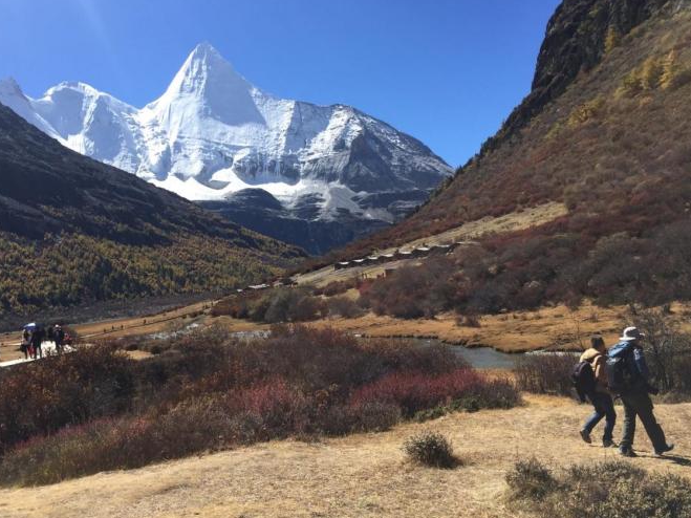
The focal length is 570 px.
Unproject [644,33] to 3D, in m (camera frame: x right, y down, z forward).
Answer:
(34.36, -26.00, 65.27)

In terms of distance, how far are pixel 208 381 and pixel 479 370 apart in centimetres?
847

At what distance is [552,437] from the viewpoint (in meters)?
9.40

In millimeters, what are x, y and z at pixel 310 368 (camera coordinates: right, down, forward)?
(-896, 2828, 14685)

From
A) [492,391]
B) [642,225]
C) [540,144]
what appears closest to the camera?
[492,391]

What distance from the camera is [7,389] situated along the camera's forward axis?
13983mm

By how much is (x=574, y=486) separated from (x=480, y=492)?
1167 millimetres

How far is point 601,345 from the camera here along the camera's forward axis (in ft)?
28.1

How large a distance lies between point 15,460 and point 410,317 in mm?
25630

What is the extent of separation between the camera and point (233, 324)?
4361 cm

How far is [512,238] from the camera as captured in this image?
1439 inches

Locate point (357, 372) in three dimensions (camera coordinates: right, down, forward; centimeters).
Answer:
(30, 297, 1485)

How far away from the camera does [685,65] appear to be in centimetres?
4926

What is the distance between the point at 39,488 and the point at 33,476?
24.2 inches

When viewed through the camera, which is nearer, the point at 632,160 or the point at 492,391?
the point at 492,391

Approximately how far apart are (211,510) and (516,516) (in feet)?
11.3

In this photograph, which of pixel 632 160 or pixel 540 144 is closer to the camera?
pixel 632 160

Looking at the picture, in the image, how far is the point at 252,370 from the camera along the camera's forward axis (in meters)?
15.1

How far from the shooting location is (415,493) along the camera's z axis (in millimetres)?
6880

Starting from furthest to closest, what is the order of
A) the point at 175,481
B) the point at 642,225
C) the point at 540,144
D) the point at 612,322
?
the point at 540,144
the point at 642,225
the point at 612,322
the point at 175,481

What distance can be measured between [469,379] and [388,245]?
147 ft

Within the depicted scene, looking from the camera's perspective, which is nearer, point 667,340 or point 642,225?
point 667,340

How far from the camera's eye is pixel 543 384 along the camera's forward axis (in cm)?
1416
